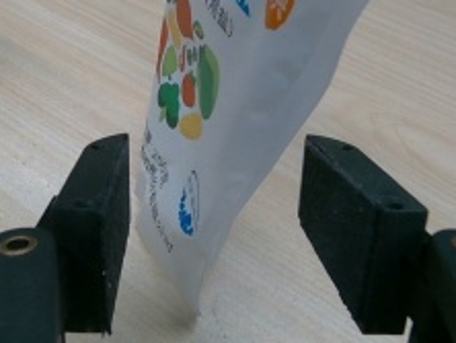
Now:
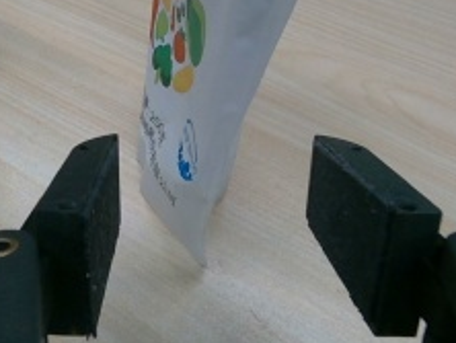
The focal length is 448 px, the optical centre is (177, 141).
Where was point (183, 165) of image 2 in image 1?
[185, 216]
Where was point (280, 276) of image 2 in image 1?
[274, 328]
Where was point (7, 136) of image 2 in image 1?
[0, 158]
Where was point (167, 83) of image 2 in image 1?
[173, 124]
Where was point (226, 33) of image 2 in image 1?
[238, 104]
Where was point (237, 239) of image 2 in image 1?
[232, 284]
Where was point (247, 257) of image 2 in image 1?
[242, 306]
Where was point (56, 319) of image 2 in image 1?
on the gripper
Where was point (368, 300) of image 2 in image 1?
on the gripper
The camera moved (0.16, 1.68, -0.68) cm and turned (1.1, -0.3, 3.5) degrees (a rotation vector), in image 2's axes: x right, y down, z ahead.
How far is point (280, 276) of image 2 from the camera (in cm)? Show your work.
Same point in image 1: (274, 328)
Lens distortion: small
Without the rotation = (274, 328) rotated by (-1.1, 0.3, -3.5) degrees = (289, 332)
Shift in y = 332 − 276 = 56 px
Pixels from centre = 332 − 141 = 191 px
Depth = (focal length × move down − pixels from centre × move ahead) / shift = (448 × 1.68 − 191 × (-0.68)) / 56 = (752.64 − (-129.88)) / 56 = 882.52 / 56 = 15.8 cm
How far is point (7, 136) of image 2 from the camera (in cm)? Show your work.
Same point in image 1: (0, 158)
Lens distortion: small
Without the rotation = (0, 158) rotated by (-1.1, 0.3, -3.5) degrees = (4, 177)
Shift in y = 177 − 136 = 41 px
Pixels from centre = 177 − 141 = 36 px
Depth = (focal length × move down − pixels from centre × move ahead) / shift = (448 × 1.68 − 36 × (-0.68)) / 41 = (752.64 − (-24.48)) / 41 = 777.12 / 41 = 19.0 cm
